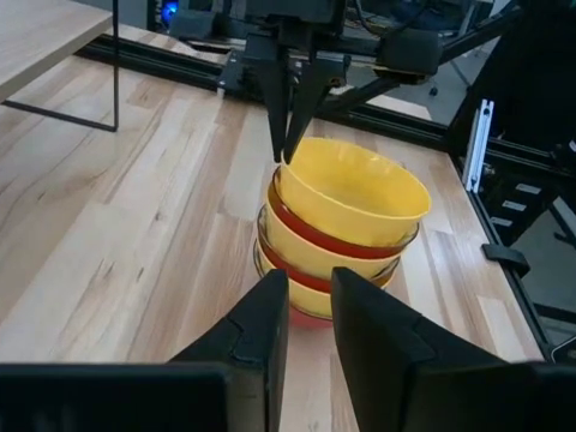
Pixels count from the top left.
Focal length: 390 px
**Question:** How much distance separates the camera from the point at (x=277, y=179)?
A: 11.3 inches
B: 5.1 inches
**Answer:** A

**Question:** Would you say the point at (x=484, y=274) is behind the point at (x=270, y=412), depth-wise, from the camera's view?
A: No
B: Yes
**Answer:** B

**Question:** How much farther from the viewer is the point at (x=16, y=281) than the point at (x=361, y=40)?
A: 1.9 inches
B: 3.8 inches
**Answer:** A

